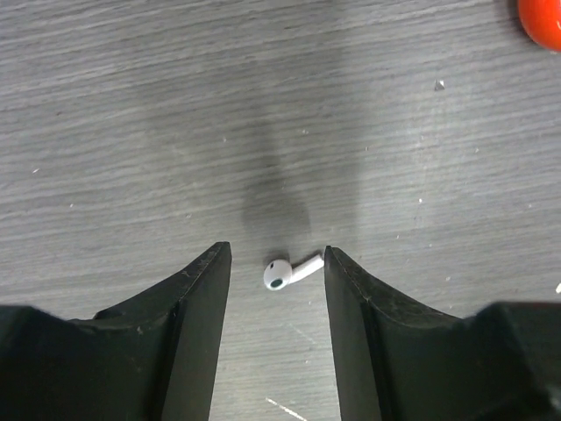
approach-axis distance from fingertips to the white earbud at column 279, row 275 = 0.005 metres
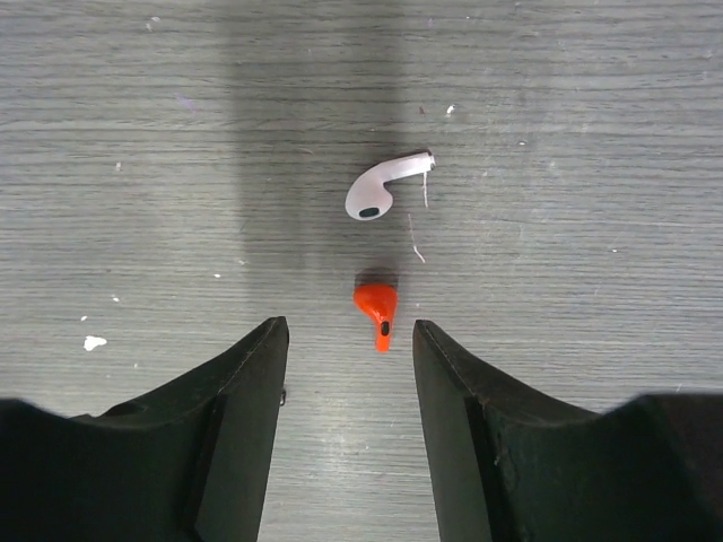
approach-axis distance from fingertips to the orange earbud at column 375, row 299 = 0.016 metres
